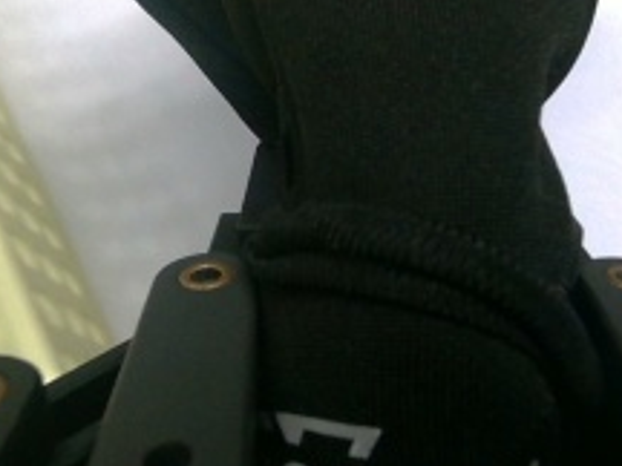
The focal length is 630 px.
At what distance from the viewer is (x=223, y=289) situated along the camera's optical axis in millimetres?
78

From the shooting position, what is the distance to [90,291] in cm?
18.9

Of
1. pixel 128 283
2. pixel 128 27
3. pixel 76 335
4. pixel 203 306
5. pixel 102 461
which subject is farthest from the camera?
pixel 128 27

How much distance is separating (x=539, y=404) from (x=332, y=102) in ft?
0.14

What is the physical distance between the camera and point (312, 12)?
0.07 m

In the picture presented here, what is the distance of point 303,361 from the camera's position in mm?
70

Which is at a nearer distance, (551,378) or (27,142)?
(551,378)

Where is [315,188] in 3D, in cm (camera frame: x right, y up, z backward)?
(0.1, 0.5, -7.6)

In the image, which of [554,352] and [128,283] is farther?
[128,283]

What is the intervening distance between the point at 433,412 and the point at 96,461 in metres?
0.03

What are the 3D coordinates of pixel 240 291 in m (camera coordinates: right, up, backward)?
(-0.009, -0.007, -0.078)

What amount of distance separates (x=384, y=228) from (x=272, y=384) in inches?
0.83

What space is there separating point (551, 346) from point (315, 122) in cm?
3.8

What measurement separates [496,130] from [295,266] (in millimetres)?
28

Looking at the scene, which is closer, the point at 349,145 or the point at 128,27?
the point at 349,145

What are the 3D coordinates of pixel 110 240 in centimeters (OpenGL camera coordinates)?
(-6.2, -0.2, -19.9)

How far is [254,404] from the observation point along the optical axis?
6.2 centimetres

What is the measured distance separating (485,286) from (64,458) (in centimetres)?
4.7

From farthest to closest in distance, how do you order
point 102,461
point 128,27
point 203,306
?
1. point 128,27
2. point 203,306
3. point 102,461

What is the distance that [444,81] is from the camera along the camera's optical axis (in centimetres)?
7.2

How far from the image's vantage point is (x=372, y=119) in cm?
7.3

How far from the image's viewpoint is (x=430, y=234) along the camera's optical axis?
0.224 ft

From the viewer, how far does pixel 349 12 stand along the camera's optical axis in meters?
0.07
